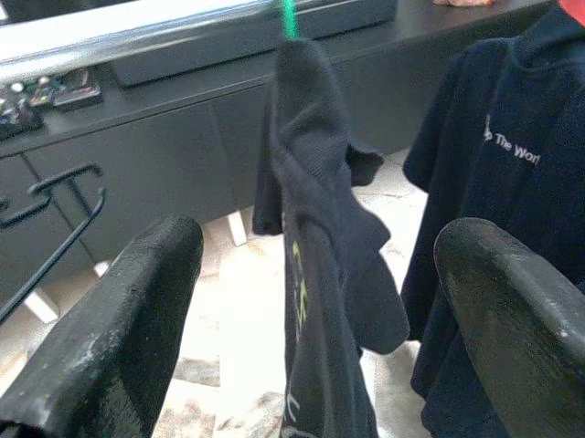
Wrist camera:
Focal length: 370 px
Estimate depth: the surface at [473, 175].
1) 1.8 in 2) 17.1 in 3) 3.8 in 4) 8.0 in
2) 17.1 in
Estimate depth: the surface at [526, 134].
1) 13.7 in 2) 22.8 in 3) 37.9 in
1) 13.7 in
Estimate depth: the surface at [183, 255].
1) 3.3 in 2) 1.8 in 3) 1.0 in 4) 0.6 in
1) 3.3 in
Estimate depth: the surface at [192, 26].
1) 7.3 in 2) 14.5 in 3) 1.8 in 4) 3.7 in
1) 7.3 in
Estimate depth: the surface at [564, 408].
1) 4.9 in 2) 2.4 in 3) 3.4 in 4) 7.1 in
2) 2.4 in
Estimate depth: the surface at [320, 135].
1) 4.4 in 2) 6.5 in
2) 6.5 in
